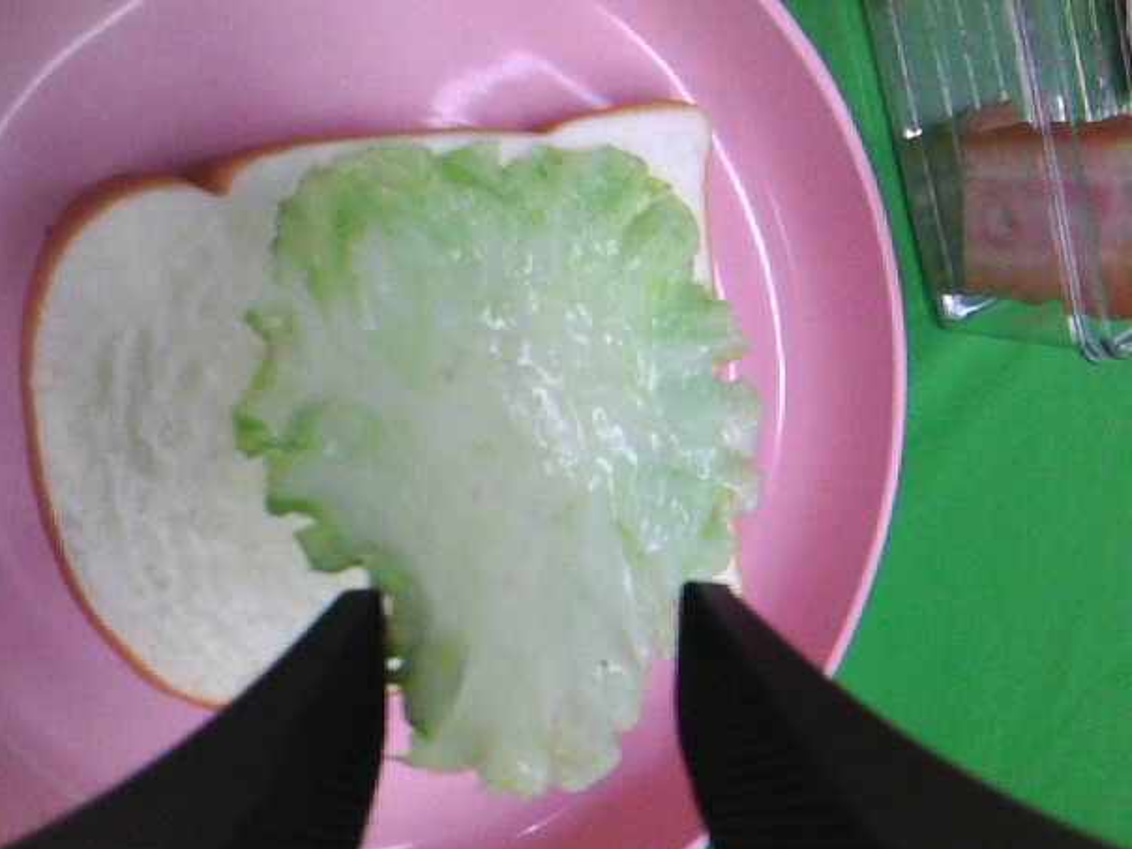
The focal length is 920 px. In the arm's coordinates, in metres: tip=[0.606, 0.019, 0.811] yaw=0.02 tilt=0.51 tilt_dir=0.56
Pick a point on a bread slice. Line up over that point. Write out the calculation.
Bread slice: pixel (143, 355)
Going straight down, the gripper lands at: (367, 532)
Offset right in the picture ~ -0.041 m
Offset up in the picture ~ 0.036 m
Picture right, in the arm's axes = (cos(yaw), sin(yaw)) = (cos(0.02), sin(0.02)) = (1.000, 0.020)
Picture up, in the arm's axes = (-sin(yaw), cos(yaw)) = (-0.020, 1.000)
Move = offset right * picture right + offset up * picture up = -0.041 * (1.000, 0.020) + 0.036 * (-0.020, 1.000) = (-0.042, 0.035) m
Target = tip + move = (0.606, 0.019) + (-0.042, 0.035) = (0.564, 0.054) m
Length of the move = sqrt((-0.042)**2 + 0.035**2) = 0.055 m
Lined up to begin with (within 0.02 m)? 0.055 >= 0.02, so no
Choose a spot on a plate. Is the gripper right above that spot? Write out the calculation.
Plate: pixel (59, 94)
Going straight down, the gripper lands at: (367, 532)
Offset right in the picture ~ -0.051 m
Offset up in the picture ~ 0.077 m
Picture right, in the arm's axes = (cos(yaw), sin(yaw)) = (cos(0.02), sin(0.02)) = (1.000, 0.020)
Picture up, in the arm's axes = (-sin(yaw), cos(yaw)) = (-0.020, 1.000)
Move = offset right * picture right + offset up * picture up = -0.051 * (1.000, 0.020) + 0.077 * (-0.020, 1.000) = (-0.053, 0.076) m
Target = tip + move = (0.606, 0.019) + (-0.053, 0.076) = (0.553, 0.095) m
Length of the move = sqrt((-0.053)**2 + 0.076**2) = 0.093 m
Lined up (within 0.02 m)? 0.093 >= 0.02, so no
